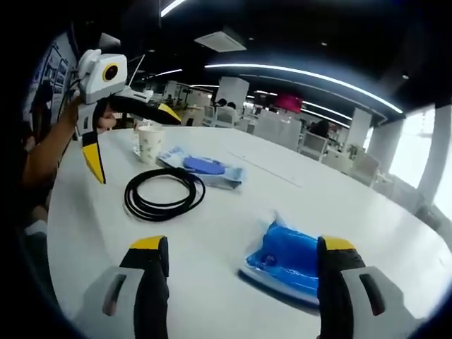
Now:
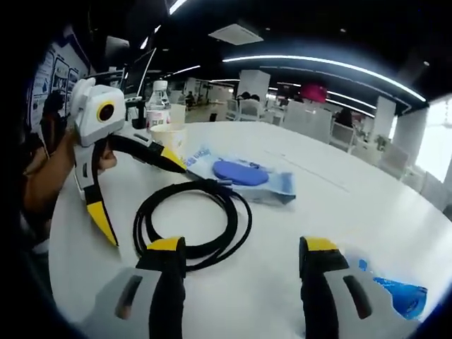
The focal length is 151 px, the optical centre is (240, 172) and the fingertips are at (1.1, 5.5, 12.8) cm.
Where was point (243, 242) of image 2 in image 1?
[197, 205]
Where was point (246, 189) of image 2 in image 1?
[206, 176]
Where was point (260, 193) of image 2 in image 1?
[217, 180]
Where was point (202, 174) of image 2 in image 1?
[174, 165]
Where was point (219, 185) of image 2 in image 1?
[187, 172]
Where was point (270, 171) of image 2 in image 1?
[227, 166]
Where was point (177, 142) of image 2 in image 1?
[157, 140]
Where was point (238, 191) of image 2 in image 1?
[199, 177]
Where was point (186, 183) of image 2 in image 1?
[162, 170]
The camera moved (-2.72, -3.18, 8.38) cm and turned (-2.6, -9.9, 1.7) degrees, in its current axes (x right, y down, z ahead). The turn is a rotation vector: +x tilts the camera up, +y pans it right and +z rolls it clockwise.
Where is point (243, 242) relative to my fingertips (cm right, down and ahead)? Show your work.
In image 1: (197, 205)
Lens distortion: too large to triangulate
Estimated depth ≈ 14.8 cm
Right of the camera ≈ 0.3 cm
Down from the camera ≈ 7.5 cm
Offset = (right, down, depth) − fingertips = (0.3, 7.5, 14.8) − (1.1, 5.5, 12.8) = (-0.8, 2.0, 2.0) cm
Between the fingers? no
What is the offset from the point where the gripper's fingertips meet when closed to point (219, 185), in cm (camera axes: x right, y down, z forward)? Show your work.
In image 1: (187, 172)
Lens distortion: small
Without the rotation = (187, 172) rotated by (2.6, 9.9, -1.7) degrees = (215, 166)
Disparity in y = 166 − 185 = -19 px
Pixels from centre = 166 − 172 = -6 px
Depth = (focal length × move down − pixels from centre × move ahead) / disparity = (151 × (-3.18) − (-6) × 8.38) / (-19) = (-480.18 − (-50.28)) / (-19) = -429.9 / (-19) = 22.6 cm
Right of the camera = (x − centre x) × depth / focal length = (219 − 240) × 22.6 / 151 = -3.1 cm
Down from the camera = (y − centre y) × depth / focal length = (185 − 172) × 22.6 / 151 = 1.9 cm
Offset = (right, down, depth) − fingertips = (-3.1, 1.9, 22.6) − (1.1, 5.5, 12.8) = (-4.2, -3.6, 9.8) cm
Between the fingers? no
